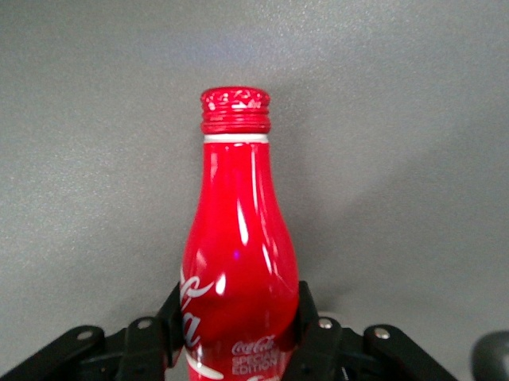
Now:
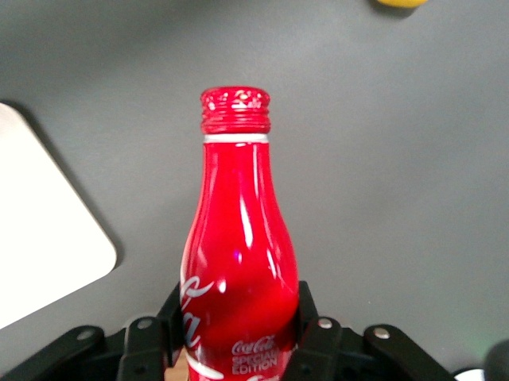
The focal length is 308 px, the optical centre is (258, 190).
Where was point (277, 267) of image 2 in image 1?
moved
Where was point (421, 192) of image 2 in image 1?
out of view
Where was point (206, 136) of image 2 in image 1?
moved
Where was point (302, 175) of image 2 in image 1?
[471, 246]
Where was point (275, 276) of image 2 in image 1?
moved
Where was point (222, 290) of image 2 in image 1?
moved
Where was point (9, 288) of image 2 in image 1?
out of view
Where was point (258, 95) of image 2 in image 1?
moved
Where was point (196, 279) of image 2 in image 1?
moved
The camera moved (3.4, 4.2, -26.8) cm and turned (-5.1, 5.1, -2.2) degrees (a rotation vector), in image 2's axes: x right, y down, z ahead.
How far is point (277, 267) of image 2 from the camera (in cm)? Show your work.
Match in image 1: it moved, so can't triangulate
Estimated depth ≈ 12.7 cm
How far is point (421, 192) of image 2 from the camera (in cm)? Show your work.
Match in image 1: out of view, so can't triangulate
Estimated depth ≈ 46.9 cm
